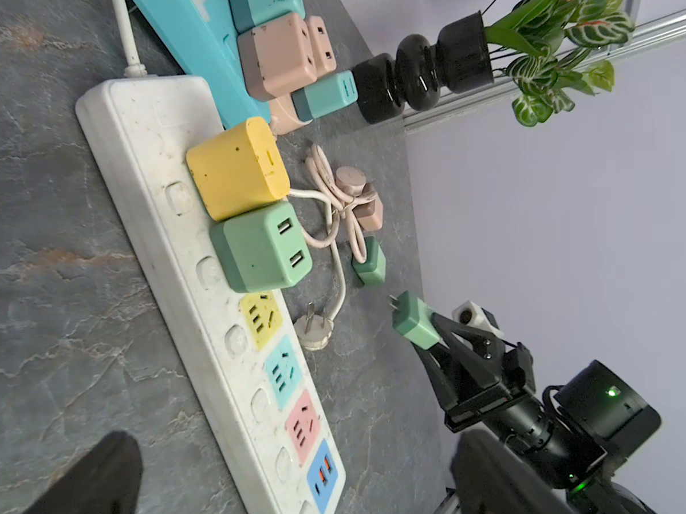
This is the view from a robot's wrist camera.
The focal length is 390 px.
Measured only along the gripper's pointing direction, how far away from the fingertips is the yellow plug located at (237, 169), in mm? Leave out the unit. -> 130
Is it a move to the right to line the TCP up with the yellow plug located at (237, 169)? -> nope
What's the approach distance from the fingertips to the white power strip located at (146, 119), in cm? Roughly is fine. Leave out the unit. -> 14
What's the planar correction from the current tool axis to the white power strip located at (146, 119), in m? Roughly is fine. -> 0.07 left / 0.05 up
